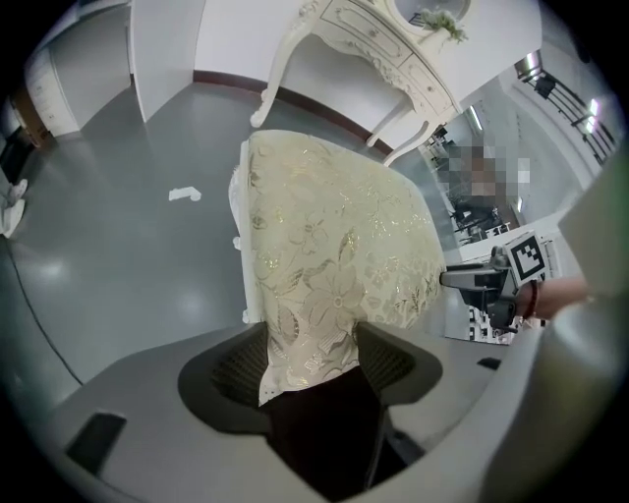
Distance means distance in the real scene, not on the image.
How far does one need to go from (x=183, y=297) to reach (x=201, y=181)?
417mm

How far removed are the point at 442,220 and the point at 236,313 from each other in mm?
2989

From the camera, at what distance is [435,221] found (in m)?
1.790

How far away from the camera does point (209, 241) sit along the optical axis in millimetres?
423

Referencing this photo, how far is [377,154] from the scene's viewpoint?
1.233m

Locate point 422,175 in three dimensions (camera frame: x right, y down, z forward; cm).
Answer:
(183.4, -132.5, 204.2)

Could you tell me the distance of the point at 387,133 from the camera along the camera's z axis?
43.17 inches

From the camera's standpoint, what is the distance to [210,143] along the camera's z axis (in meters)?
0.503

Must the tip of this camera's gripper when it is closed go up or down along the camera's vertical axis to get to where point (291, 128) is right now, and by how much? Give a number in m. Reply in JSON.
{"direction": "up", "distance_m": 0.843}

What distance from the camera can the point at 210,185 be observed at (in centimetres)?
46.5

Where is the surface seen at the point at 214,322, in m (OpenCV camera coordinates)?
(-0.293, 0.206, 0.368)

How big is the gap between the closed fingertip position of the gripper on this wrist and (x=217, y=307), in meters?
0.419

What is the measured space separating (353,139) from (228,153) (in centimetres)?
105.3

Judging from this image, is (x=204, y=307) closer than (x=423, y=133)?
Yes

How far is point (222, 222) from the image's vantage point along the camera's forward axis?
17.99 inches

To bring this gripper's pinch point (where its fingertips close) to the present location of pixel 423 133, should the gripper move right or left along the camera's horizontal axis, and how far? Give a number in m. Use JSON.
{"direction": "right", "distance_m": 0.704}

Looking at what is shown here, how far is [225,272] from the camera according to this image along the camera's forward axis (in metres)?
0.424

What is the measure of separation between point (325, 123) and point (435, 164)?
6775mm

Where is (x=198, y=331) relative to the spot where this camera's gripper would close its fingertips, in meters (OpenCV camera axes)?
(-0.344, 0.175, 0.226)

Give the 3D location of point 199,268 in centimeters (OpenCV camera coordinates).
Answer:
(-35.1, 4.8, 38.6)

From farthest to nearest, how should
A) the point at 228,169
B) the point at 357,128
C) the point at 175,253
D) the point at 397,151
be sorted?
the point at 357,128
the point at 397,151
the point at 228,169
the point at 175,253

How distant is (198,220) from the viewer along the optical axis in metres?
0.417

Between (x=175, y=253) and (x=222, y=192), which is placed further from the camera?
(x=222, y=192)

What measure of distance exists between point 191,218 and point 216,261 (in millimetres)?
177

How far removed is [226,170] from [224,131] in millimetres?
286

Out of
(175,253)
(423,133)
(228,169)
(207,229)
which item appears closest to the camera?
(175,253)

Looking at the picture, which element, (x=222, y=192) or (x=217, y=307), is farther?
(x=222, y=192)
